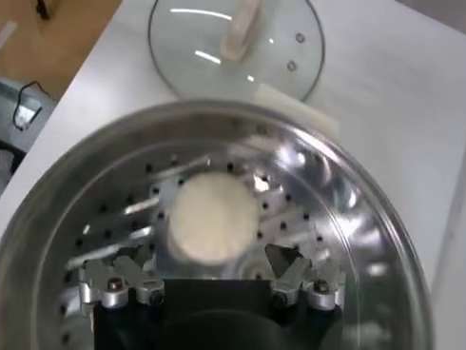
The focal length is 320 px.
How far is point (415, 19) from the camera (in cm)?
54.5
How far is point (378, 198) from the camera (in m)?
0.24
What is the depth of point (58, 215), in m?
0.26
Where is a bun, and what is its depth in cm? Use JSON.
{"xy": [213, 216], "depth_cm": 24.8}
